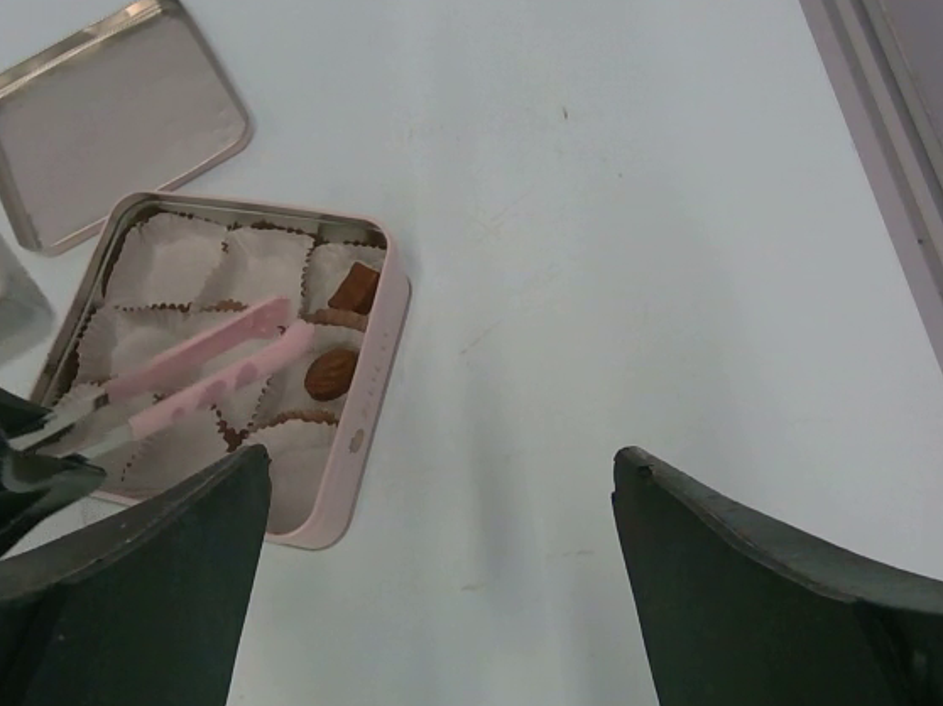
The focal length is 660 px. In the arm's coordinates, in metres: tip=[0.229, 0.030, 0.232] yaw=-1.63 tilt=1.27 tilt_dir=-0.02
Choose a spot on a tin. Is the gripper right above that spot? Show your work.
Tin: at (372, 382)
Where the gripper would land: (503, 566)
Gap right in the image ≈ -0.067 m
Gap up in the image ≈ 0.096 m
Image right, in the arm's axes = (cos(yaw), sin(yaw)) = (cos(-1.63), sin(-1.63)) = (-0.059, -0.998)
Image up, in the arm's axes = (-sin(yaw), cos(yaw)) = (0.998, -0.059)
Move = gap right × image right + gap up × image up = -0.067 × (-0.059, -0.998) + 0.096 × (0.998, -0.059) = (0.100, 0.061) m
New position = tip + move = (0.229, 0.030) + (0.100, 0.061) = (0.329, 0.091) m
Length of the move = √(0.100² + 0.061²) = 0.117 m
Lined up (within 0.02 m)? 0.117 ≥ 0.02, so no
